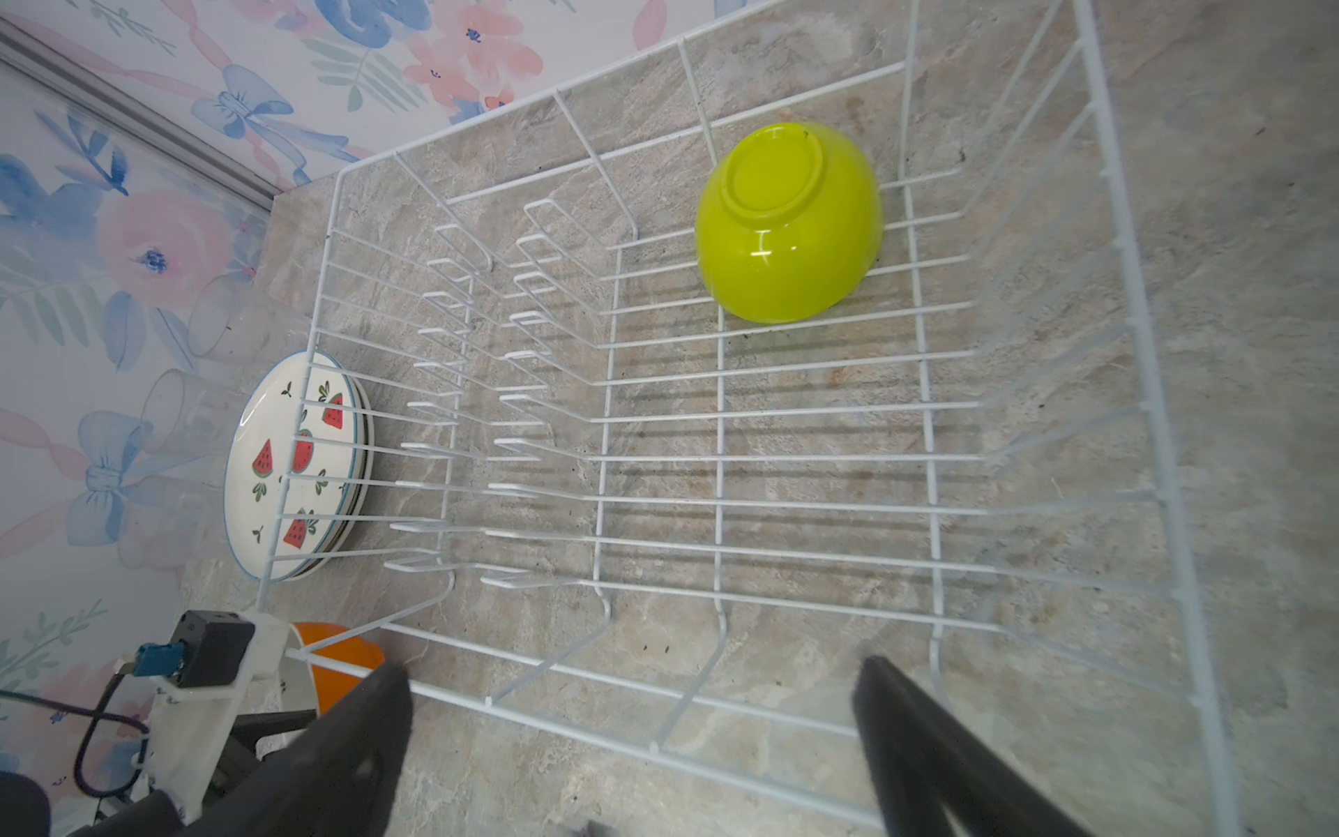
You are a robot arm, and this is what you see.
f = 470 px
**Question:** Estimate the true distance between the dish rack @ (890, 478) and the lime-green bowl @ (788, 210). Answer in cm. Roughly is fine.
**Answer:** 15 centimeters

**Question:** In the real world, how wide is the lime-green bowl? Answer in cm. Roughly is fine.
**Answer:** 10 centimeters

